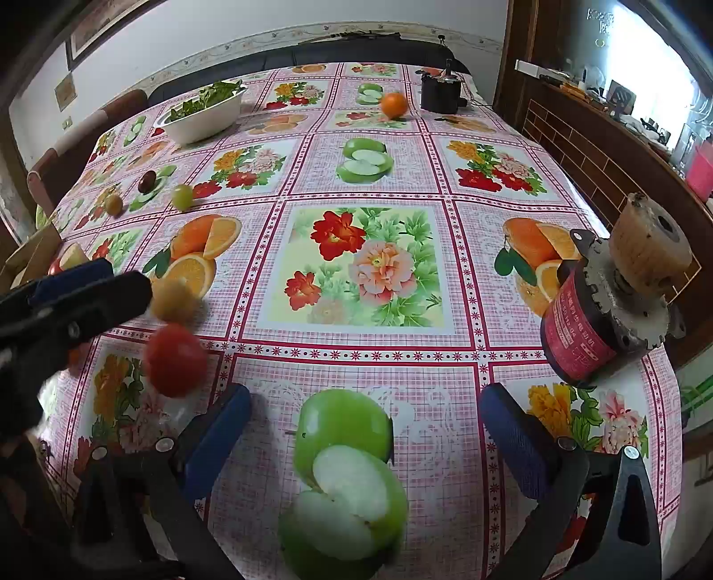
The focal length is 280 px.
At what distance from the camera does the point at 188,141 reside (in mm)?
274

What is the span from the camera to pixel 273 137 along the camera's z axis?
0.852ft

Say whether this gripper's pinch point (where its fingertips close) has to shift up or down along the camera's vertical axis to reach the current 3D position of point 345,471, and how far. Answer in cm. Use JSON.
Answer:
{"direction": "down", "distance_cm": 2.8}

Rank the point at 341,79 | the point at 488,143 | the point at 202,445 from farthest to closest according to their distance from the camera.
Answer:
the point at 341,79
the point at 488,143
the point at 202,445

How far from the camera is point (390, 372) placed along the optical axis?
0.392ft

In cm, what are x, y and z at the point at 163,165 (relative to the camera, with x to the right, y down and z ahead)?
(-26.7, -18.9, 25.6)

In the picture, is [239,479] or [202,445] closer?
[202,445]

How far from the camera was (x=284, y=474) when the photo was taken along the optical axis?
0.093 m

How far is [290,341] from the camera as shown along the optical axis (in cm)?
12.9

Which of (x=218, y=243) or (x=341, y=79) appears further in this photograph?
(x=341, y=79)

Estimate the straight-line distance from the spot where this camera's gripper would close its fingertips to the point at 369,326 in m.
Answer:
0.027

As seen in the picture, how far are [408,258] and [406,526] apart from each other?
0.447 ft

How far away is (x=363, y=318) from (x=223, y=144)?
0.988ft

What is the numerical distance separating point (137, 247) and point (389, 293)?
216 millimetres

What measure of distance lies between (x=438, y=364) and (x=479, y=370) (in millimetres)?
20

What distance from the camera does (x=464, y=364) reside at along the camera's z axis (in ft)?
0.396

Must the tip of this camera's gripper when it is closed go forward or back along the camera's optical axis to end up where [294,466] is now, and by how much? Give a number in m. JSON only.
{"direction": "back", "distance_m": 0.034}

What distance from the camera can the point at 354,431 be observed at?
105mm

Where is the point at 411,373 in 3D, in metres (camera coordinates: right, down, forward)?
(0.021, 0.029, 0.119)

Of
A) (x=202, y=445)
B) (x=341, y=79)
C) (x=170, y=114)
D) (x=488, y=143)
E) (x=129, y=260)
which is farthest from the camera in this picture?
(x=341, y=79)

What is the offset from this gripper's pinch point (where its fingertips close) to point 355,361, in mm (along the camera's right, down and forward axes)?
(-5, -12, -6)

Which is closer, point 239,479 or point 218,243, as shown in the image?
point 239,479

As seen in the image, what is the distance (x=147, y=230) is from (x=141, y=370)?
14.5cm

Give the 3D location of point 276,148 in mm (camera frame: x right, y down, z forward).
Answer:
(-91, -166, 243)

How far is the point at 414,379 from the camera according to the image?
0.117 meters

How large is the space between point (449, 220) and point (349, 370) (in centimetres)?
12.0

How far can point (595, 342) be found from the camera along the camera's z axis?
8.3 centimetres
